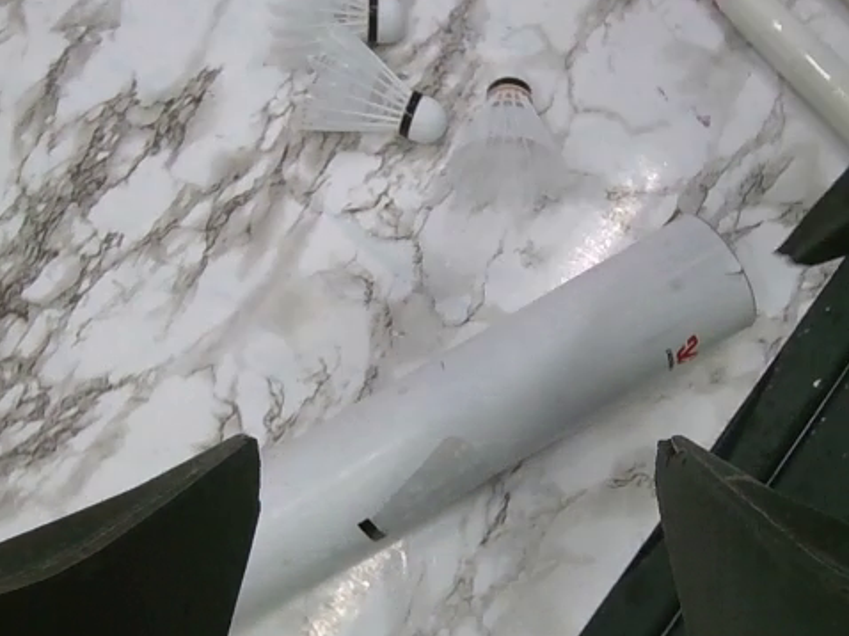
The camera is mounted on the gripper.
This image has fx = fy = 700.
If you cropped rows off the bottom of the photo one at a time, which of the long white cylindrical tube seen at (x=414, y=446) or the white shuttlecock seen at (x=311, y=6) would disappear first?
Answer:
the long white cylindrical tube
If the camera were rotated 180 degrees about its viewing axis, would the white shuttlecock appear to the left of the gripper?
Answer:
no
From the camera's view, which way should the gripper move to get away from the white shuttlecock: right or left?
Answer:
right
